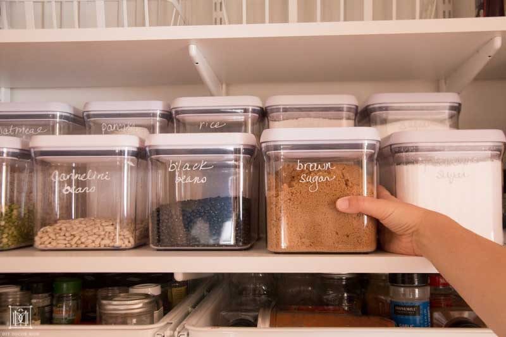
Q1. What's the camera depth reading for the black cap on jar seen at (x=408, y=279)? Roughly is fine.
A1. 1.01 m.

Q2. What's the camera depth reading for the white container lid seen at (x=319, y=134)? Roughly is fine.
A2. 0.96 m.

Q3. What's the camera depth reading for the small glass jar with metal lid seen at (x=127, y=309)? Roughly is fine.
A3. 0.97 m.

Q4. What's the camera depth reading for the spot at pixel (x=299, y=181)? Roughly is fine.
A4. 0.96 m.

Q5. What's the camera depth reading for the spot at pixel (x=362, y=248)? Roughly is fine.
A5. 0.95 m.

